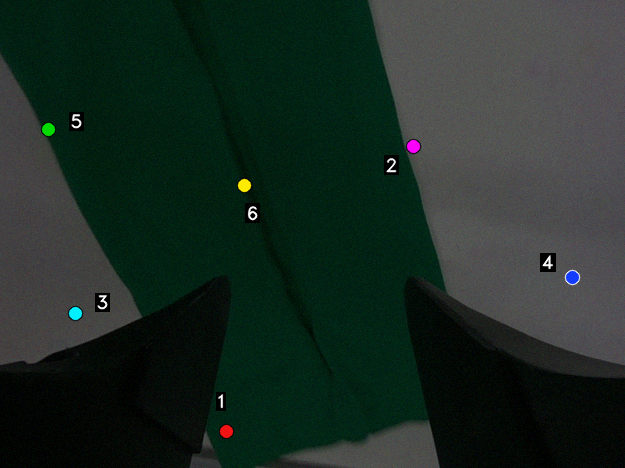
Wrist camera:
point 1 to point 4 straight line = 0.31 m
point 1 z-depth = 0.33 m
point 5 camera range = 0.26 m
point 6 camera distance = 0.26 m
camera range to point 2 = 0.26 m
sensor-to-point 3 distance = 0.30 m
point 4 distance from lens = 0.29 m
